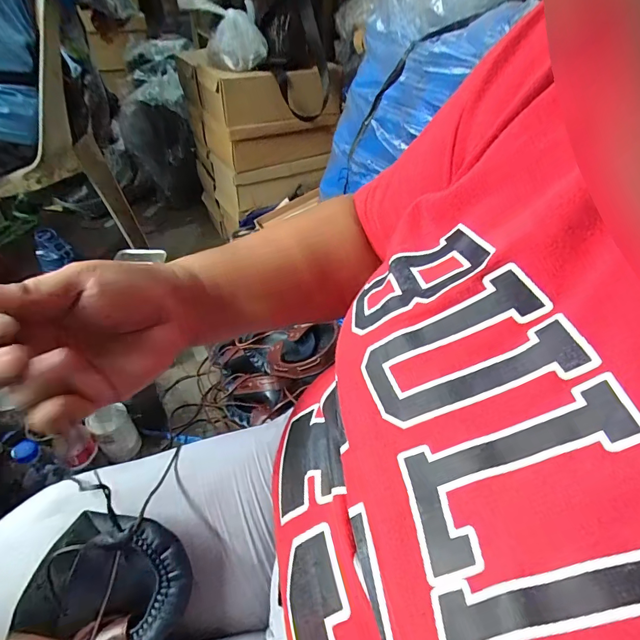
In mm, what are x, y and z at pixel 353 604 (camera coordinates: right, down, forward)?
(15, 129, 183)

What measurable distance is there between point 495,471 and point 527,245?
0.09 metres

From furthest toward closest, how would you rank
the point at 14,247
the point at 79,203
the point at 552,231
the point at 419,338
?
the point at 79,203 > the point at 14,247 > the point at 419,338 > the point at 552,231

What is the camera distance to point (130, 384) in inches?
9.89

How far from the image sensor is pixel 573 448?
0.14m

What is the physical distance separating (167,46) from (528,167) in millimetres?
1696

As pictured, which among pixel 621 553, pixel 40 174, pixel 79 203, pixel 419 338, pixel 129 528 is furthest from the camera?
pixel 79 203

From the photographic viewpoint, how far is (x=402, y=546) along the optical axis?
5.93 inches

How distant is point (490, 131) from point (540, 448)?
0.14 m

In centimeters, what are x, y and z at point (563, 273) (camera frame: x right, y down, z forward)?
(9.2, -1.8, 15.2)

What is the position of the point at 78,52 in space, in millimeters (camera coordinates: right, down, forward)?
(-457, -506, 761)

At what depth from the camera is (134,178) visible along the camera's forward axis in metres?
1.43

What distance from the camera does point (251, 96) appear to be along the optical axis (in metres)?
0.94

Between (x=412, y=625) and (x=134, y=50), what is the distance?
1656 mm

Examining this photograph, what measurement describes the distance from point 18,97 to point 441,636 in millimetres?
979

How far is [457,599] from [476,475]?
0.04 m

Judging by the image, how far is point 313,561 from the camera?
0.20 metres

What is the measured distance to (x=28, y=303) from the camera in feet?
0.69

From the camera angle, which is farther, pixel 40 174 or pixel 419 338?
pixel 40 174

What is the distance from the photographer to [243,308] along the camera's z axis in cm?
29.2

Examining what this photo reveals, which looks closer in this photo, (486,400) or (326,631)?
(486,400)

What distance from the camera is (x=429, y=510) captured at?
0.15 metres

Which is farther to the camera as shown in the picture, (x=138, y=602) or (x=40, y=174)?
(x=40, y=174)
